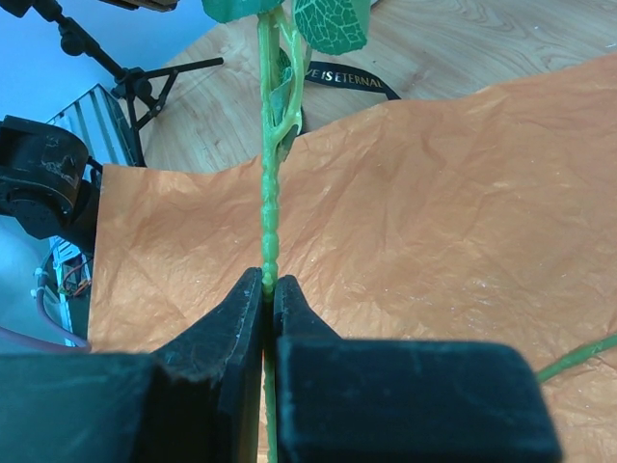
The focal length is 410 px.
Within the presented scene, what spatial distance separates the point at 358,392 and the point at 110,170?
0.431m

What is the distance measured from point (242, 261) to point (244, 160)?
0.408ft

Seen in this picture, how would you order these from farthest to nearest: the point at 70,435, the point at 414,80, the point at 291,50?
the point at 414,80, the point at 291,50, the point at 70,435

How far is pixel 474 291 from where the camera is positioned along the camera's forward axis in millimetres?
298

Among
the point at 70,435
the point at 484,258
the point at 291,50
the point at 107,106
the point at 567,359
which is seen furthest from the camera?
the point at 107,106

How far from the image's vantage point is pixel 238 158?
447mm

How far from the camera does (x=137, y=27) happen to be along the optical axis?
1.941 ft

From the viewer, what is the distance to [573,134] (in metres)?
0.329

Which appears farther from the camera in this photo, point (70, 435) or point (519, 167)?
point (519, 167)

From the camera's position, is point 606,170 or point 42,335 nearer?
point 606,170

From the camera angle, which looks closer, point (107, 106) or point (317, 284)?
point (317, 284)

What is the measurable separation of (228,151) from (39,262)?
266mm

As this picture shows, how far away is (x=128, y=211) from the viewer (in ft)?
1.357

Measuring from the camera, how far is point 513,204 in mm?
319

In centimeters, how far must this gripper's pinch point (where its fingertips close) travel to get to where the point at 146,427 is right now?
10.7

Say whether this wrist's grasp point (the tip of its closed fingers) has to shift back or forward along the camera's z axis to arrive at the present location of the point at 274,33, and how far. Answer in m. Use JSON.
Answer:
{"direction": "back", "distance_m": 0.030}

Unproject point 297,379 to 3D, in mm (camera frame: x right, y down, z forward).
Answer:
(-1, 12, 34)

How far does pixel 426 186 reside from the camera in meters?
0.347

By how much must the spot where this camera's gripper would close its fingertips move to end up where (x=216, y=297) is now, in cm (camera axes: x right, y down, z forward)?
(-7.0, 4.2, 22.1)

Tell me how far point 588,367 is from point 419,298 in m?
0.107

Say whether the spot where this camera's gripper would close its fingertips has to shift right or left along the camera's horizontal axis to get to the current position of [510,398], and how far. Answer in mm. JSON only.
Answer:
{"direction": "right", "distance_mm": 29}

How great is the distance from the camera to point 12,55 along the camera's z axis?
54.8cm

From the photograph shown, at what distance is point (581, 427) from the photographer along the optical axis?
243 mm

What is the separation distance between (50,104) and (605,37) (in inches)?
27.80

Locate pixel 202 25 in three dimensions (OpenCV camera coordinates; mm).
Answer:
(-160, -311, 612)

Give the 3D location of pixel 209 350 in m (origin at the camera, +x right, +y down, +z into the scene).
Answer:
(-0.019, 0.022, 0.077)

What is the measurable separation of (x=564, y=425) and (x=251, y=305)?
0.767 feet
